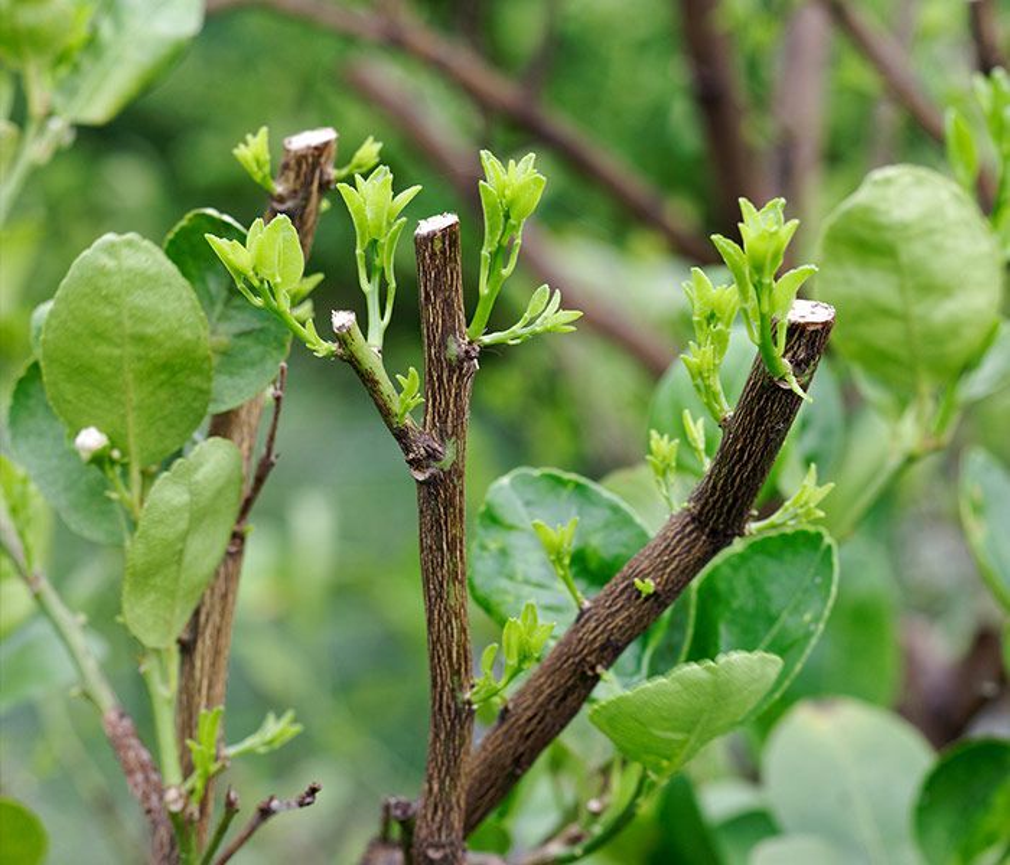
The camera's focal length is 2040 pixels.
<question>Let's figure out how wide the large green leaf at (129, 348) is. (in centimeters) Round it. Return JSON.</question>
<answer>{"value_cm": 4}</answer>
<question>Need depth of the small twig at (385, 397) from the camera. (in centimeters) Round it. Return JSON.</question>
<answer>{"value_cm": 38}</answer>
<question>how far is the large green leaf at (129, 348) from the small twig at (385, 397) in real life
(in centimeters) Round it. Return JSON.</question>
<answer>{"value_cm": 8}</answer>
